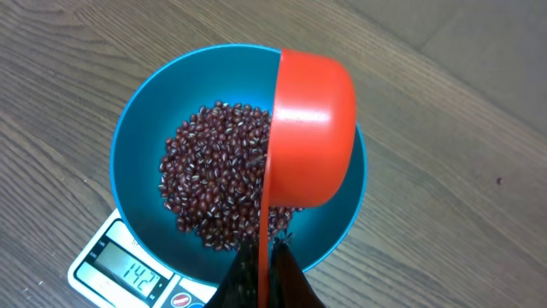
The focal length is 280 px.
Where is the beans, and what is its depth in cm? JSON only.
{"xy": [214, 179], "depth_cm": 21.7}
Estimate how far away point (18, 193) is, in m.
0.244
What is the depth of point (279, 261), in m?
0.075
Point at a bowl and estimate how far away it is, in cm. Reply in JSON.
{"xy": [128, 128], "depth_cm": 18.1}
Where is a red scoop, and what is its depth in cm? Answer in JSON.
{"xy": [312, 128], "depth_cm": 9.9}
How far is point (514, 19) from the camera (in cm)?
29.1
